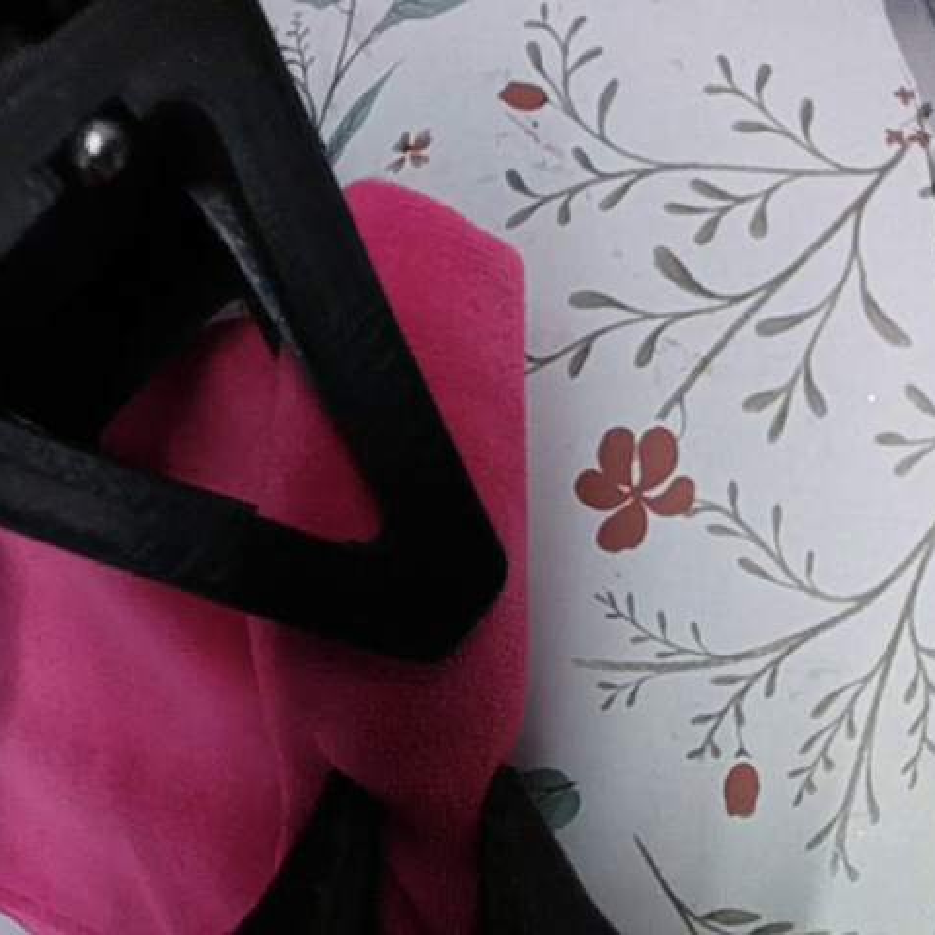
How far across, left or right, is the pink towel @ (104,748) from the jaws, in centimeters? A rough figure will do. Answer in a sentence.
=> The off-center distance of the pink towel @ (104,748) from the gripper centerline is 6 cm left.
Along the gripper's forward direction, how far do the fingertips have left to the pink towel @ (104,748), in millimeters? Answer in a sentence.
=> The gripper's remaining advance to be level with the pink towel @ (104,748) is 15 mm.
